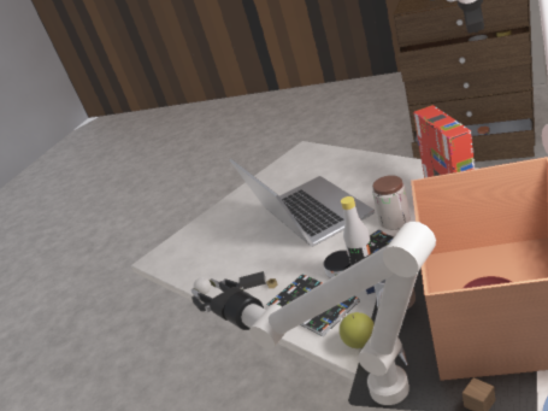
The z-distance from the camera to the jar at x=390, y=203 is 1.50 m.
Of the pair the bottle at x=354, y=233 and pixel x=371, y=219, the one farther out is pixel x=371, y=219.
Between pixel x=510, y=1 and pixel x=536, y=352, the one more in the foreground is pixel x=536, y=352.
